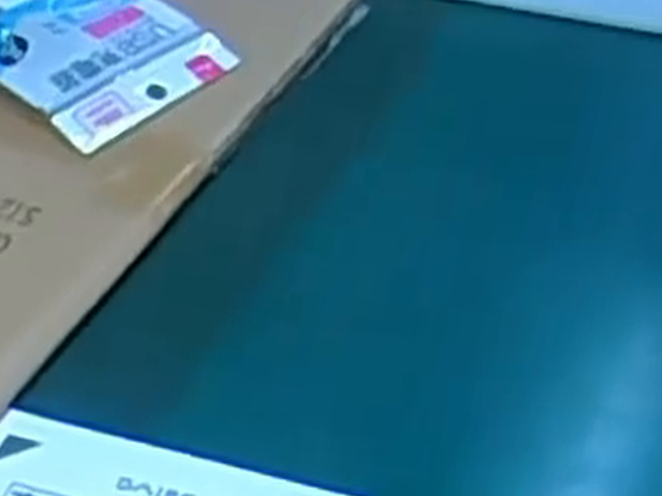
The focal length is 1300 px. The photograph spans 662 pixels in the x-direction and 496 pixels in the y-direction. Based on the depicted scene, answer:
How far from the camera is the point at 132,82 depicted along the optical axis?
625 millimetres

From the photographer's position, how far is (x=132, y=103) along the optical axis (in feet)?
2.04

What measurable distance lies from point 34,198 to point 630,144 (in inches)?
11.63

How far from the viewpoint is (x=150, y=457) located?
483 mm

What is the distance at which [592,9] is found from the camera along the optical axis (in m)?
0.69

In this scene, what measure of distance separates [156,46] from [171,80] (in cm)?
2.3

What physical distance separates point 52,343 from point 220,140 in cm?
14.3

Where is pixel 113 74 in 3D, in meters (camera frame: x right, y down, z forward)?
(-0.101, -0.081, 0.624)

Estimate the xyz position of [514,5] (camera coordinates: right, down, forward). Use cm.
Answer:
(9.8, -12.9, 69.4)

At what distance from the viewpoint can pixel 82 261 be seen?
0.55m

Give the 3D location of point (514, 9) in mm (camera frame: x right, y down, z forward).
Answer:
(97, -127, 693)

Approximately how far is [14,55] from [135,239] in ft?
0.42

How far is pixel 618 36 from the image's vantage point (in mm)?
670

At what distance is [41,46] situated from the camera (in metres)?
0.63

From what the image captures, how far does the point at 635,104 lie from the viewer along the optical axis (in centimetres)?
66.3

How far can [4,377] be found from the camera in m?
0.51

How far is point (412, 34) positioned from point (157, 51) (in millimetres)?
131
